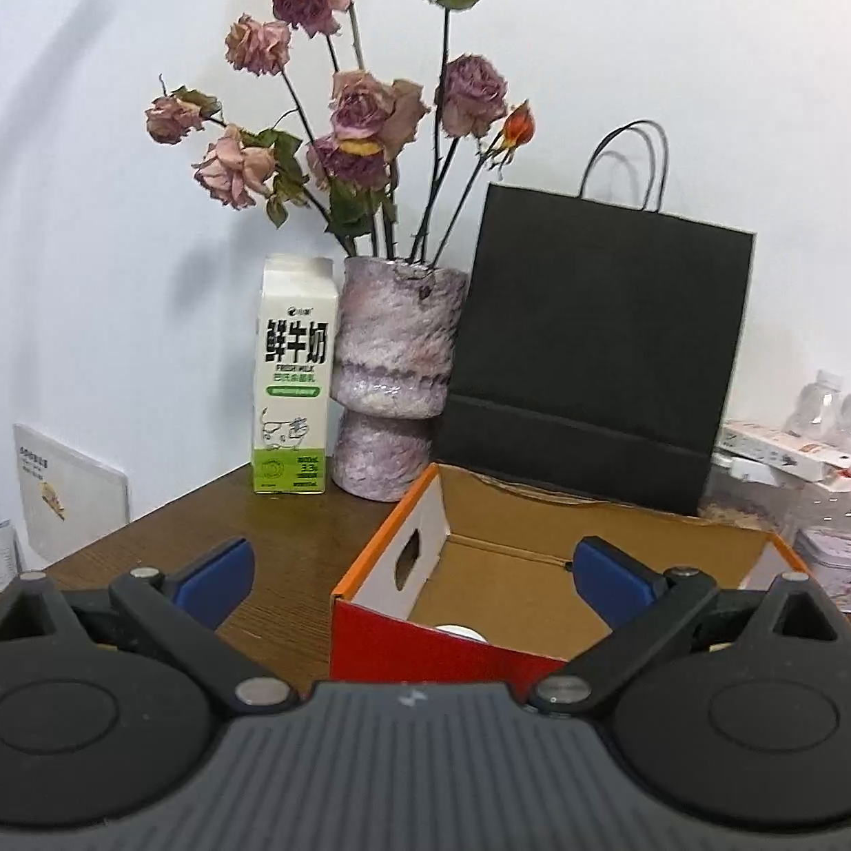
In this photo, the way the pink vase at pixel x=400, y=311 must go, left or right, to reach the black paper bag at pixel x=602, y=320 is right.
In the image, the milk carton at pixel x=296, y=329 is, relative to the black paper bag at pixel x=602, y=320, on the left.
